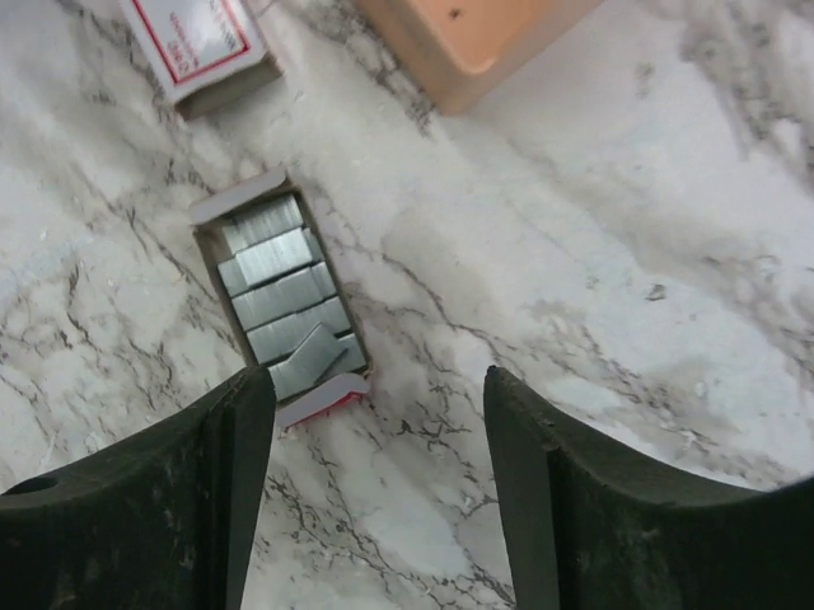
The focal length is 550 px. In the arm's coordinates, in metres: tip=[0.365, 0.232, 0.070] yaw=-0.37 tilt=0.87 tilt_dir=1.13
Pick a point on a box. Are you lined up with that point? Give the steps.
Box: at (252, 221)
Where the gripper would land if lowered straight down: (371, 361)
Gap right in the picture ≈ -0.040 m
Gap up in the picture ≈ 0.049 m
Picture right, in the arm's axes = (cos(yaw), sin(yaw)) = (cos(-0.37), sin(-0.37)) = (0.932, -0.362)
Picture up, in the arm's axes = (-sin(yaw), cos(yaw)) = (0.362, 0.932)
Move = gap right × picture right + gap up × picture up = -0.040 × (0.932, -0.362) + 0.049 × (0.362, 0.932) = (-0.020, 0.060) m
Goal = tip + move = (0.365, 0.232) + (-0.020, 0.060) = (0.345, 0.292) m
Distance to move = √((-0.020)² + 0.060²) = 0.063 m
Lined up (within 0.02 m)? 0.063 ≥ 0.02, so no
